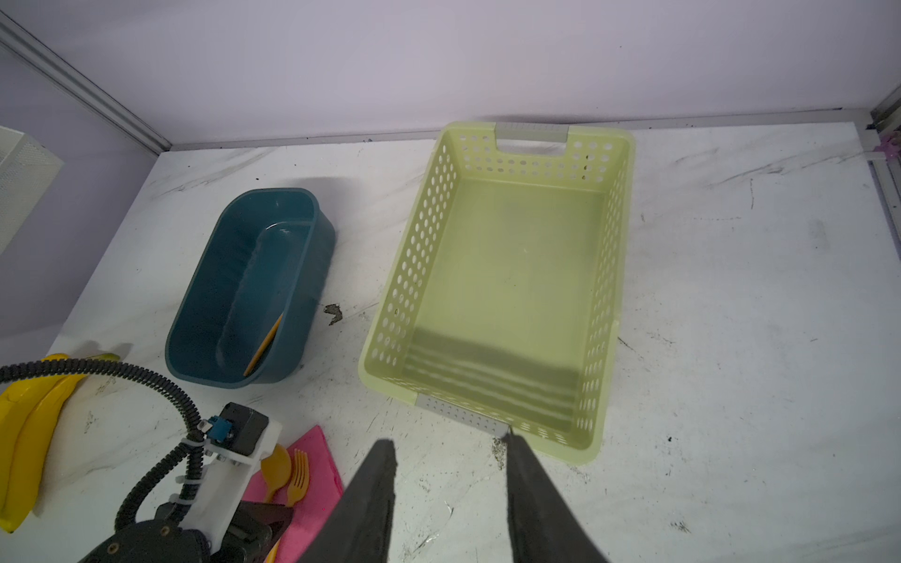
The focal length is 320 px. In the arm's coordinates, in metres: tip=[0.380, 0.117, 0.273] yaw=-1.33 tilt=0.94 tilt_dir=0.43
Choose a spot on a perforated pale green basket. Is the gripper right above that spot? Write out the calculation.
Perforated pale green basket: pixel (495, 331)
Spot straight below the gripper: (507, 440)
Gap right in the image ≈ -0.003 m
Gap up in the image ≈ 0.103 m
Image right, in the arm's axes = (cos(yaw), sin(yaw)) = (cos(-1.33), sin(-1.33)) = (0.238, -0.971)
Image up, in the arm's axes = (-sin(yaw), cos(yaw)) = (0.971, 0.238)
Move = gap right × image right + gap up × image up = -0.003 × (0.238, -0.971) + 0.103 × (0.971, 0.238) = (0.099, 0.027) m
New position = tip + move = (0.380, 0.117) + (0.099, 0.027) = (0.479, 0.144) m
Length of the move = √(0.099² + 0.027²) = 0.103 m
Lined up (within 0.02 m)? 0.103 ≥ 0.02, so no
